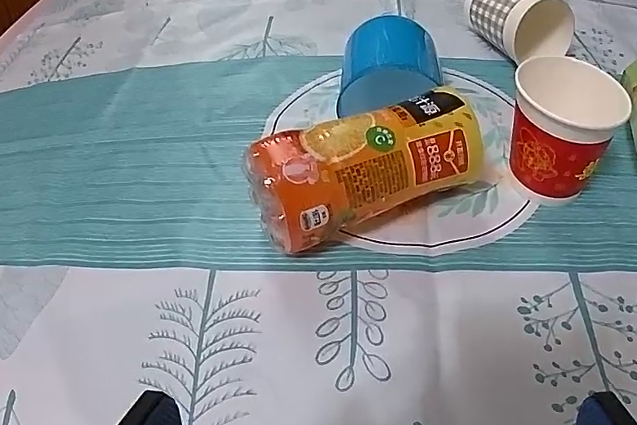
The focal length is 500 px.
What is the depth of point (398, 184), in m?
0.26
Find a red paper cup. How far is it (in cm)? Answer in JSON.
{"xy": [565, 134], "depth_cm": 24.8}
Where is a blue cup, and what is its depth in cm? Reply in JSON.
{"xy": [389, 64], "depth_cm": 28.8}
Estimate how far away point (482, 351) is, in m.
0.24
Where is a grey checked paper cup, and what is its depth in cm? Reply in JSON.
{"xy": [518, 20], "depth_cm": 35.2}
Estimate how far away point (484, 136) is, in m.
0.34
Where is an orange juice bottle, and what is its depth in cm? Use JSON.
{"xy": [369, 171], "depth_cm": 24.9}
